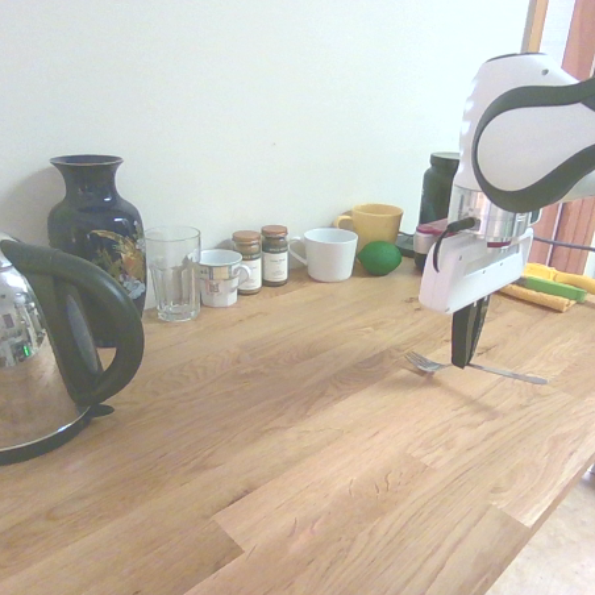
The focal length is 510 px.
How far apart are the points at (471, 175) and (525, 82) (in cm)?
9.8
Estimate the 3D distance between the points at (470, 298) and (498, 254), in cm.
6.9
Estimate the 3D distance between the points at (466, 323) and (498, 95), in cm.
25.1
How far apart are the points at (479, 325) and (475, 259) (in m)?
0.11
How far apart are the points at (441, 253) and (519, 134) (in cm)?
14.9
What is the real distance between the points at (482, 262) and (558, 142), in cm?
20.0
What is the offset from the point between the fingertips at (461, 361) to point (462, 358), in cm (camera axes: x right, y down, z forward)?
-0.2, -0.4, -1.4
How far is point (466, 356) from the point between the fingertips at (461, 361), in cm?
2.1
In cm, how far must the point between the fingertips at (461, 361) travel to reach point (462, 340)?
3.9
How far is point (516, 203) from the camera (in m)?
0.43
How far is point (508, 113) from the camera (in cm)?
40.9
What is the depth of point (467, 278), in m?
0.56
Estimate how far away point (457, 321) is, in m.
0.62
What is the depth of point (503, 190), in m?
0.43
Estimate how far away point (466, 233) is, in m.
0.55
